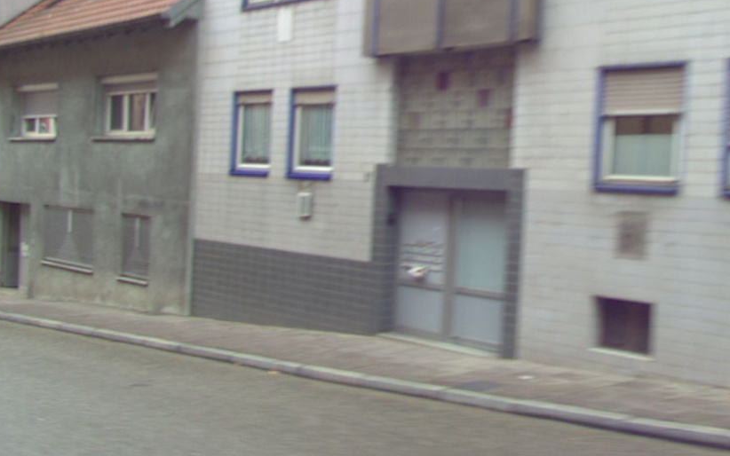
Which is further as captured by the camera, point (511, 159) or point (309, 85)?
point (309, 85)

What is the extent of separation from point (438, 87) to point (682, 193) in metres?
4.01

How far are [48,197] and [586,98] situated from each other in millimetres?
13985

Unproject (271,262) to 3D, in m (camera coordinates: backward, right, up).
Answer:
(-14.12, -1.41, -0.51)

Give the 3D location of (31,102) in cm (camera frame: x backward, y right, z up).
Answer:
(-2160, -759, 284)

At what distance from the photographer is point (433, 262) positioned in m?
11.8

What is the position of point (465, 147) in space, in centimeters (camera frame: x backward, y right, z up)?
(-1127, 131, 100)

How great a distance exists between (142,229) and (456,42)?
28.0ft

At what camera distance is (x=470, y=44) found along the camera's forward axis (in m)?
10.7

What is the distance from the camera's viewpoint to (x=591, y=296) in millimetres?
9640

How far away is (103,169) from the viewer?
60.0 ft

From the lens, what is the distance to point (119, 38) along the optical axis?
17.8 meters

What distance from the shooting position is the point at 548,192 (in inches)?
398

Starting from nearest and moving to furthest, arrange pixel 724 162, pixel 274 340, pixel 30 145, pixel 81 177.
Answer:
1. pixel 724 162
2. pixel 274 340
3. pixel 81 177
4. pixel 30 145

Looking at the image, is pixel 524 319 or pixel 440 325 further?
pixel 440 325

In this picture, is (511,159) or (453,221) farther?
(453,221)

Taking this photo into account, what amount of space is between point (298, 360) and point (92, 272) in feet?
28.8

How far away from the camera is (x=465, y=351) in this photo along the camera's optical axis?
36.9 feet

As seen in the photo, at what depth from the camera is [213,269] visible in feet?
50.5

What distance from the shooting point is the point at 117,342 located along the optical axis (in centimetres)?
1389

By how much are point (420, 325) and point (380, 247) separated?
3.86ft

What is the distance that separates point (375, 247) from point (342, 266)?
2.49 ft

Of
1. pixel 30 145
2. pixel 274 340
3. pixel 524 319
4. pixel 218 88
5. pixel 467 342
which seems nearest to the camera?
pixel 524 319
